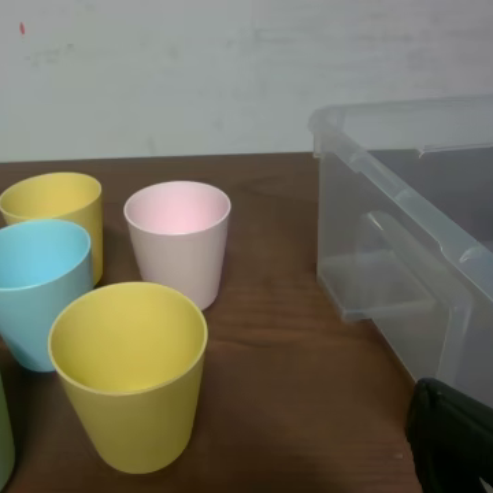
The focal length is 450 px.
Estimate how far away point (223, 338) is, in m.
0.323
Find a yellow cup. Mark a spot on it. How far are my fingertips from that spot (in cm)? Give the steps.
Where the fingertips would meet: at (181, 405), depth ≈ 9.5 cm
Yellow cup: at (130, 330), depth ≈ 25.2 cm
Ahead = object depth - fingertip depth = 25.2 - 9.5 = 15.7 cm
Right of the fingertips ≈ -3.1 cm
Down from the fingertips ≈ 1.3 cm
Total distance = √(ahead² + right² + down²) = √(15.7² + (-3.1)² + 1.3²) = 16.1 cm
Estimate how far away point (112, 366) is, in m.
0.257
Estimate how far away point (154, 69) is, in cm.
53.0
